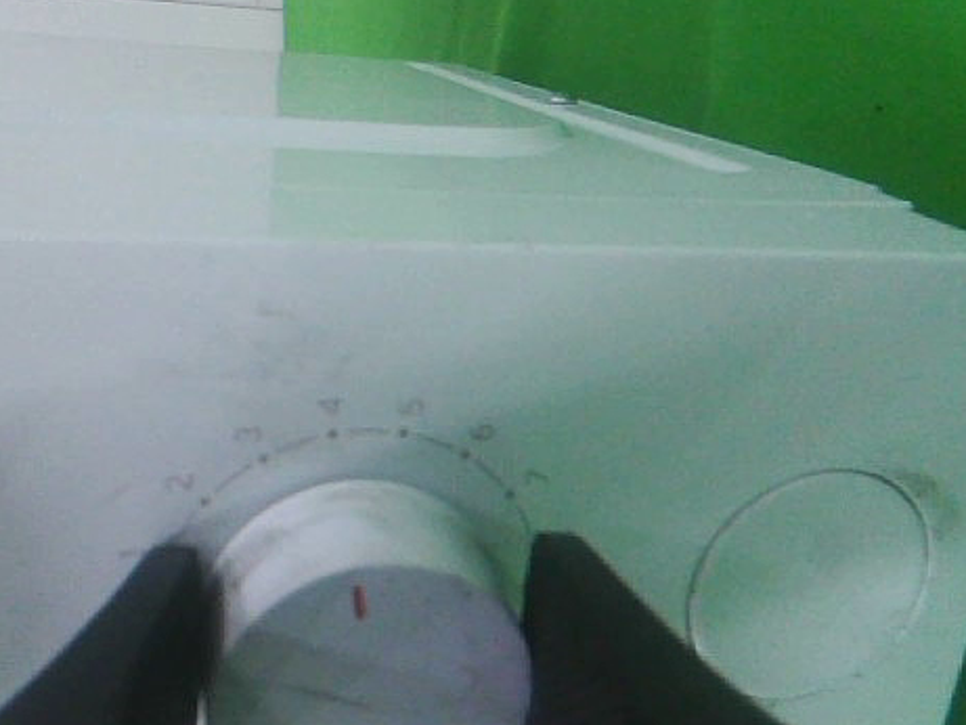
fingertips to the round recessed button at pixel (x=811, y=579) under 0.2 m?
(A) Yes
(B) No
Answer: A
